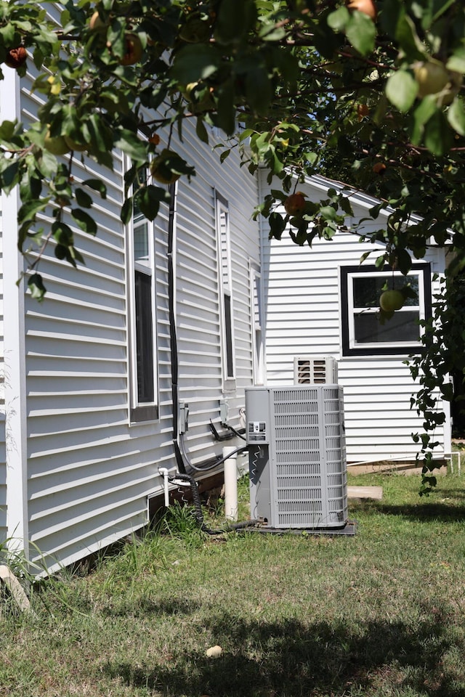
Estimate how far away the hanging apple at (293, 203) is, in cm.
261.3
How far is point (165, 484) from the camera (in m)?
7.105
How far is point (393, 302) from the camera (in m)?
2.340
